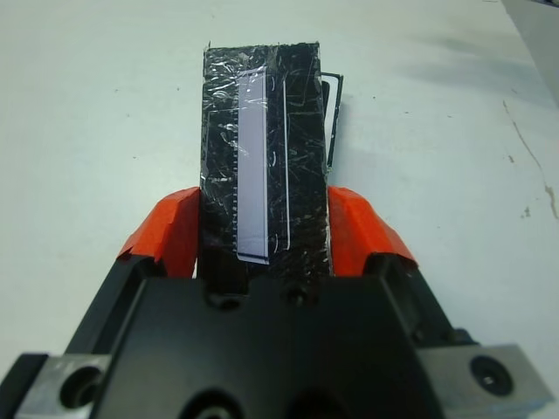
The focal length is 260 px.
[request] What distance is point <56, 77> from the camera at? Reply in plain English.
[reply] Around 24.4 centimeters.
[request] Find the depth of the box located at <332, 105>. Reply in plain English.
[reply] It's roughly 21.0 centimeters from the lens.
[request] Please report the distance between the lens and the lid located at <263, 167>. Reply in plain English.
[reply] About 12.0 centimeters.
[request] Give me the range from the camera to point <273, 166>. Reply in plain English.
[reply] That's 12.0 centimeters.
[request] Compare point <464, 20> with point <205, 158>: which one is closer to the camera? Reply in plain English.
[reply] Pretty sure it's point <205, 158>.
